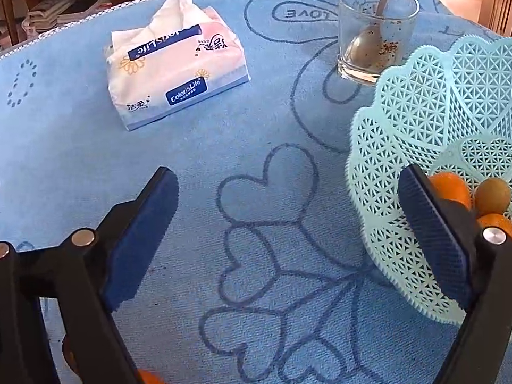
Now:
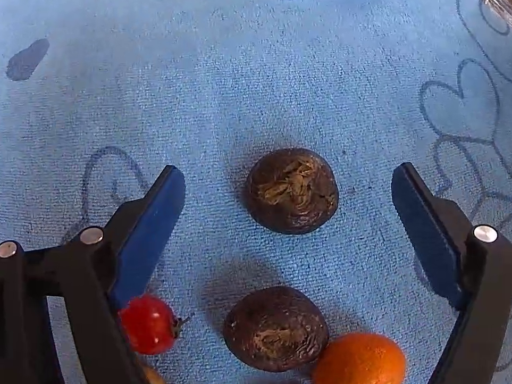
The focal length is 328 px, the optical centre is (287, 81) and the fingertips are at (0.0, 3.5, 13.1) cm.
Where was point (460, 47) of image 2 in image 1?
[277, 134]
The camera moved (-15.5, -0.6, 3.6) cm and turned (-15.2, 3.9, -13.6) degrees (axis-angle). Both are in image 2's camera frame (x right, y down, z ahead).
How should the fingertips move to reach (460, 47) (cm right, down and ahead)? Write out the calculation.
Same point in image 1: (277, 134)
Lens distortion: too large to triangulate
Depth ≈ 22.0 cm
Right of the camera ≈ 12.9 cm
Down from the camera ≈ -2.5 cm
Offset = (right, down, depth) − fingertips = (12.9, -2.5, 22.0) − (0.0, 3.5, 13.1) = (12.9, -6.0, 8.9) cm
If I closed now, would that point be between the fingertips? no
